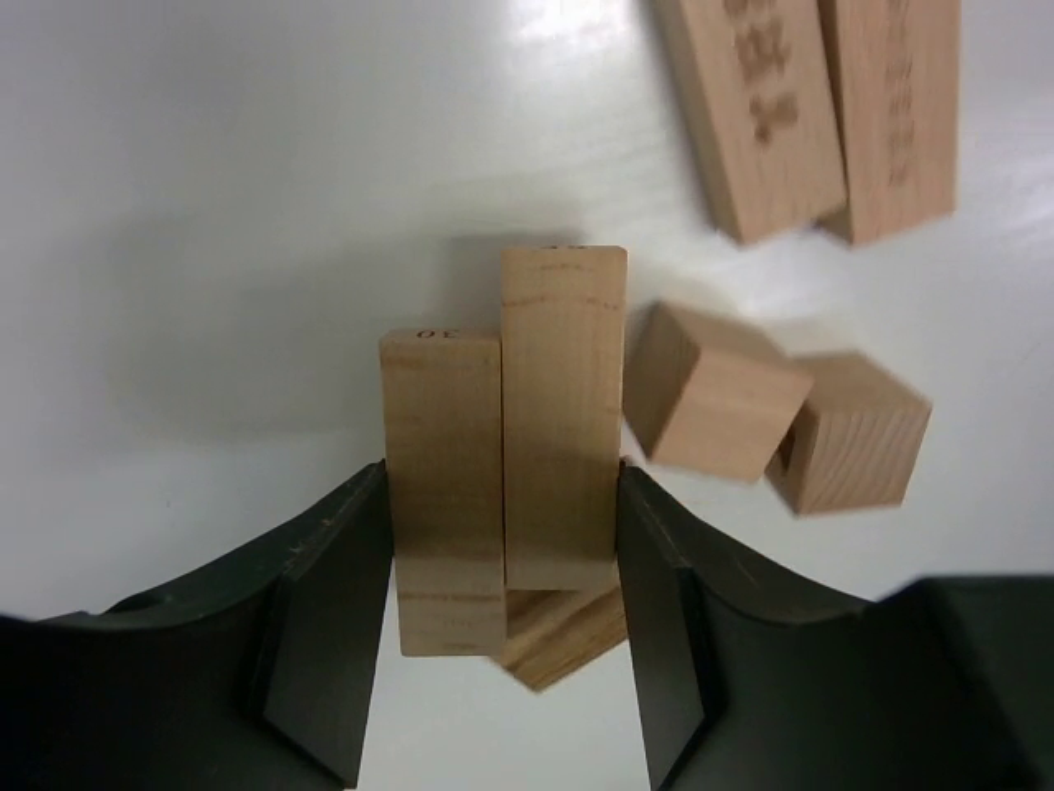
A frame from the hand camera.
Tell me if the block located at column 562, row 292 would slide into a 6 centimetres opening without touching the sides.
yes
Find the distance between the short light-brown wooden cube located at column 715, row 396 and the block located at column 562, row 292.
4.2 centimetres
camera to the short light-brown wooden cube located at column 715, row 396 distance pls
14.0 centimetres
